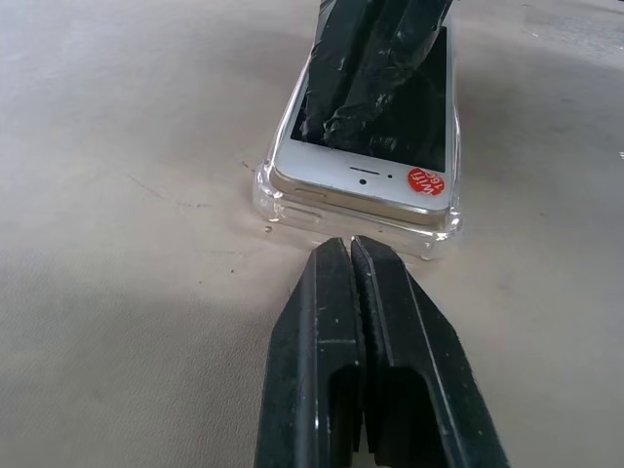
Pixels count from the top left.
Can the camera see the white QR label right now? no
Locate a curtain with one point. not in the image
